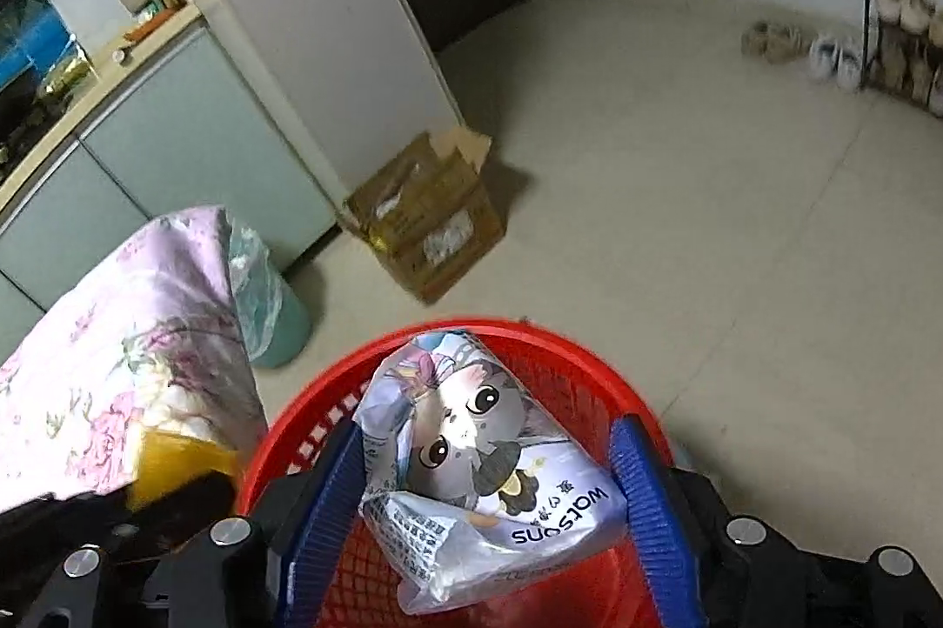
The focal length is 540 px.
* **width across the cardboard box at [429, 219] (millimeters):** 303
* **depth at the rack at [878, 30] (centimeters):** 99.4
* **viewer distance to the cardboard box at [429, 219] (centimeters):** 109.4
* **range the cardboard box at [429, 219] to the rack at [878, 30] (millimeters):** 1265
